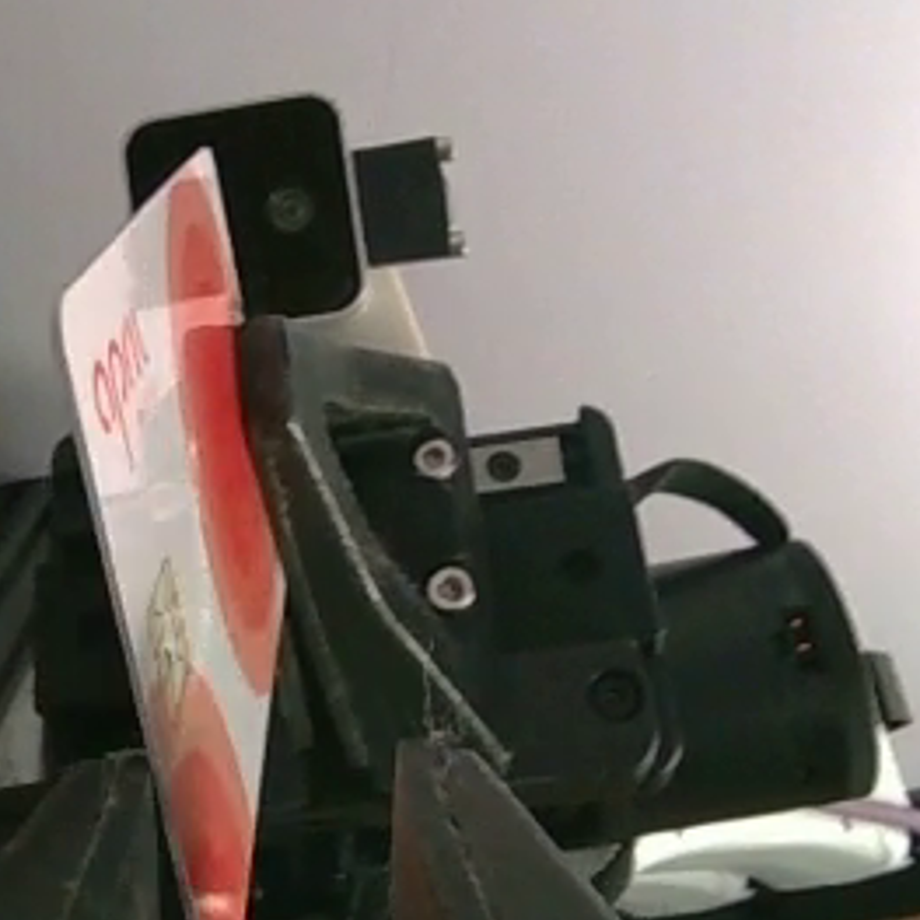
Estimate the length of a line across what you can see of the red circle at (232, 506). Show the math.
Physical size ≈ 5.2 cm
Edge pixels: (179, 180), (264, 694)
Apparent size = √((264 - 179)² + (694 - 180)²) = 521 px
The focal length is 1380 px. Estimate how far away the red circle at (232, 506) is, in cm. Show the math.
Depth = focal length × physical size / apparent size = 1380 × 5.2 / 521 = 13.8 cm
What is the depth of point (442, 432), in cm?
21.2
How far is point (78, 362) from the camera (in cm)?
9.3
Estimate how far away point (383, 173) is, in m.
0.254
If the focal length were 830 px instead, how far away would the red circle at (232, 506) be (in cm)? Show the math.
Depth = focal length × physical size / apparent size = 830 × 5.2 / 521 = 8.3 cm
